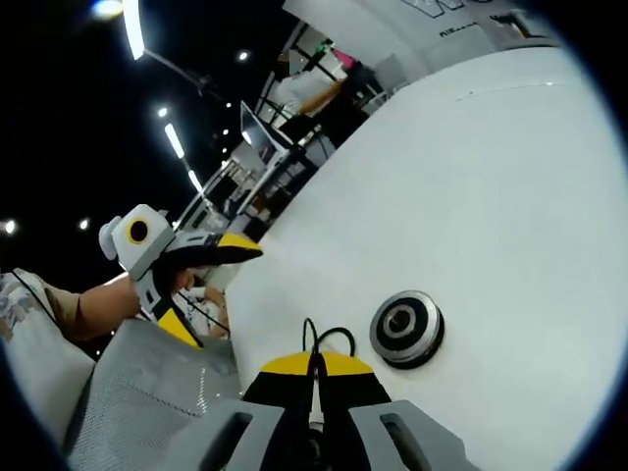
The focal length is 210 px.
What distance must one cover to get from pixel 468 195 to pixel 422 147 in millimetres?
146

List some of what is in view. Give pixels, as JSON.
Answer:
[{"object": "rubber ring", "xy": [338, 330]}]

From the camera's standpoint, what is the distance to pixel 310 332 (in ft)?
0.587

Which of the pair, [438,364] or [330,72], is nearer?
[438,364]

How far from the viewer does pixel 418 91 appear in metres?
0.478

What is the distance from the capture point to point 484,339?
7.3 centimetres

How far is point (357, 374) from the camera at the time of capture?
0.246 ft

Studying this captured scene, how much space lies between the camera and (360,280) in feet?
0.584

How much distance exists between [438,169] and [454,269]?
13.2 centimetres

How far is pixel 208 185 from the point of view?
3858 millimetres

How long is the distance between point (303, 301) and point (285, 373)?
14.6 centimetres

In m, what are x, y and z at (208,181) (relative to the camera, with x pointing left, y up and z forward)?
(2.354, 1.468, 3.909)

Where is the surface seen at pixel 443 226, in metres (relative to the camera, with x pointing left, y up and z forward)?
(-0.100, 0.018, 0.142)

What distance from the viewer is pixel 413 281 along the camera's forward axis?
0.135m

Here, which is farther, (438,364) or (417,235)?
(417,235)

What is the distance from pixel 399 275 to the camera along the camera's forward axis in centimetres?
14.8

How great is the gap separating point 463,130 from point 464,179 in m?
0.112

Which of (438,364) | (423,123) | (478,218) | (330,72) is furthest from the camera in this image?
(330,72)
